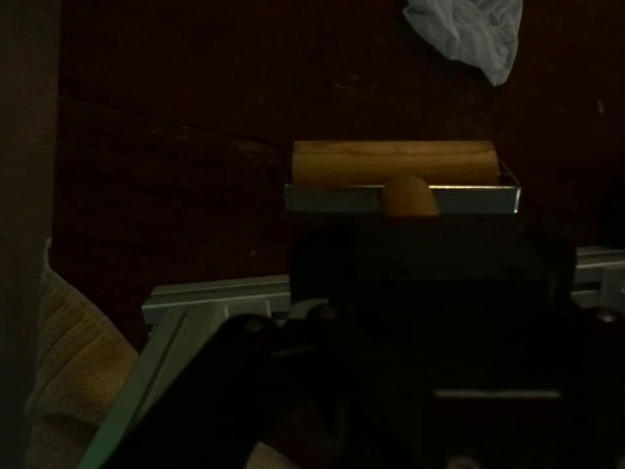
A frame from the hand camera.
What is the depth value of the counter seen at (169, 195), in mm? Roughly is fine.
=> 396 mm
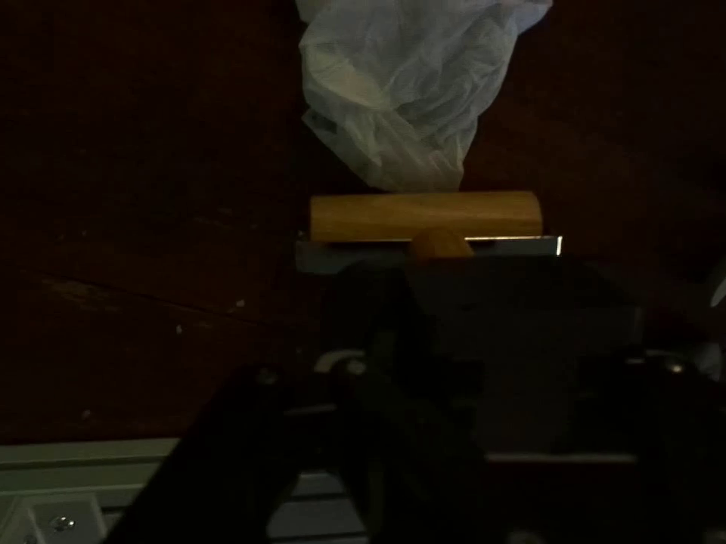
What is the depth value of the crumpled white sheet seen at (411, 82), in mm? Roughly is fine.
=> 261 mm
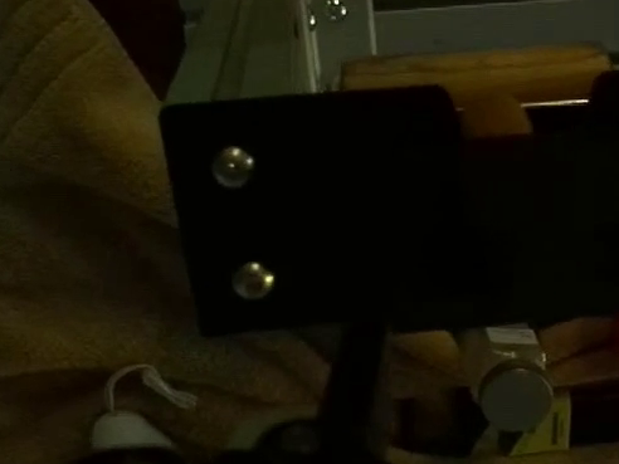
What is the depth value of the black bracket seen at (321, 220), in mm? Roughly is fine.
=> 303 mm
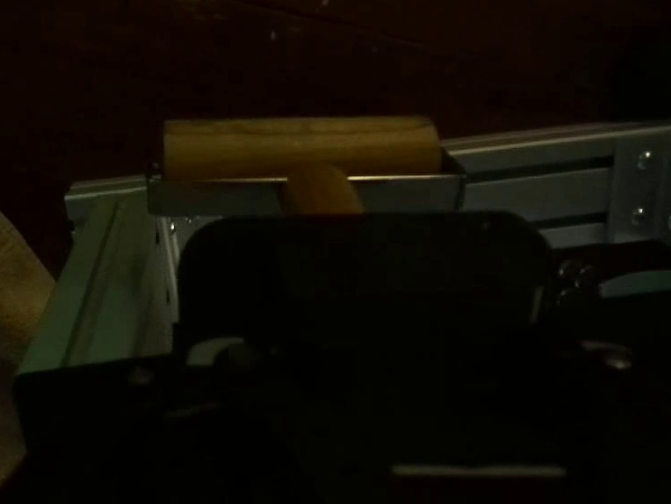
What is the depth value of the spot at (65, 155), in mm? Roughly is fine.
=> 441 mm
